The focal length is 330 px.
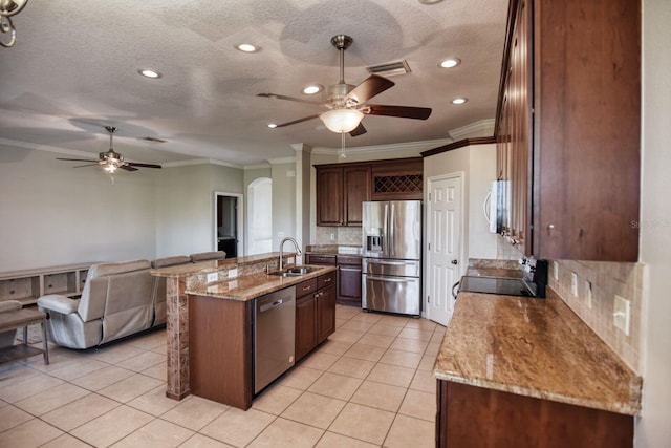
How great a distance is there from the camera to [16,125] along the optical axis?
4.59 m

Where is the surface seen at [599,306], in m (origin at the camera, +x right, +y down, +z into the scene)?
(1.12, 0.35, 1.41)

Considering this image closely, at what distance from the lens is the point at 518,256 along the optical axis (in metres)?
3.94

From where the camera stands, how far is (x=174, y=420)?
2.45 metres

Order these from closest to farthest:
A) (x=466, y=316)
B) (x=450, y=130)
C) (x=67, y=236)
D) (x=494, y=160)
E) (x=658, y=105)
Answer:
(x=658, y=105) < (x=466, y=316) < (x=494, y=160) < (x=450, y=130) < (x=67, y=236)

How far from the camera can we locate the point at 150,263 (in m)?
4.00

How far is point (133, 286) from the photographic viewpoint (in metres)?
3.78

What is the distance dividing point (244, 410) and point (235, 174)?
636cm

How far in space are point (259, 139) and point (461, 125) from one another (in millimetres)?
3107

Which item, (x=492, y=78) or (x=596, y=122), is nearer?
(x=596, y=122)

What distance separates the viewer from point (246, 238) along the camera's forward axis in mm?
8258

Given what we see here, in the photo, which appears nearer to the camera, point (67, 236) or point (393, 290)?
point (393, 290)

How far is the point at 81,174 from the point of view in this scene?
6.42m

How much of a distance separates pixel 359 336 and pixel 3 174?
6.24 meters

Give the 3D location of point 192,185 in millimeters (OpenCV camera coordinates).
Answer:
(-3277, -888, 7590)

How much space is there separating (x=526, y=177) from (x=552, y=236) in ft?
0.72

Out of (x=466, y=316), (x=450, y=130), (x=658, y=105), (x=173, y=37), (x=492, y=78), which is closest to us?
(x=658, y=105)

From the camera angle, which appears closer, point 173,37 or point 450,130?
point 173,37

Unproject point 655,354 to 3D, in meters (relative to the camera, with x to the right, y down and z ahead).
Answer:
(0.97, 0.39, 1.00)

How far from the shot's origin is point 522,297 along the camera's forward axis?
2.51 metres

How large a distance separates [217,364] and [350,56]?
2676 mm

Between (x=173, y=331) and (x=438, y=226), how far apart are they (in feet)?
11.7

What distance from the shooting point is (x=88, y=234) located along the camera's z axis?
6539 mm
